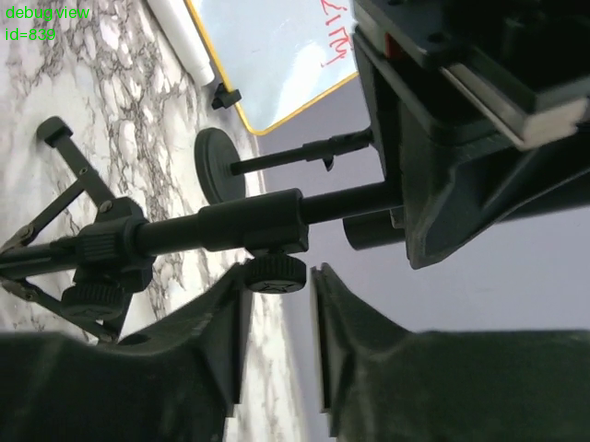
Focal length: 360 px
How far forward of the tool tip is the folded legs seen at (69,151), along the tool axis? 0.072 meters
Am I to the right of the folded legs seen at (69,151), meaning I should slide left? Yes
